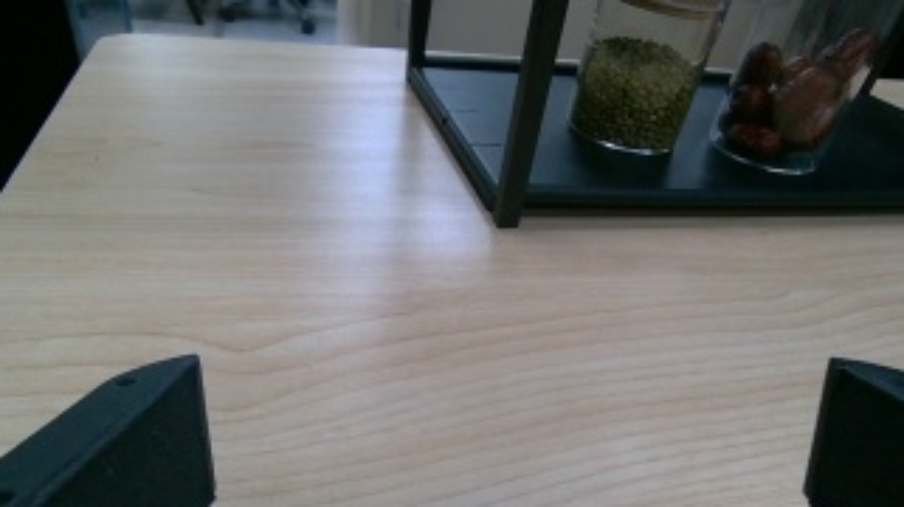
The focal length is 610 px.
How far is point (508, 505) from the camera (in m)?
0.156
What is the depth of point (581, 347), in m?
0.210
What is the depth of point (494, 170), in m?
0.290
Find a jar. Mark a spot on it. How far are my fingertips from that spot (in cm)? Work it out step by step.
Where the fingertips would meet: at (502, 378), depth ≈ 11.4 cm
Jar: at (646, 49), depth ≈ 30.6 cm
Ahead = object depth - fingertip depth = 30.6 - 11.4 = 19.2 cm
Right of the fingertips ≈ 8.9 cm
Down from the fingertips ≈ -15.3 cm
Total distance = √(ahead² + right² + down²) = √(19.2² + 8.9² + (-15.3)²) = 26.1 cm
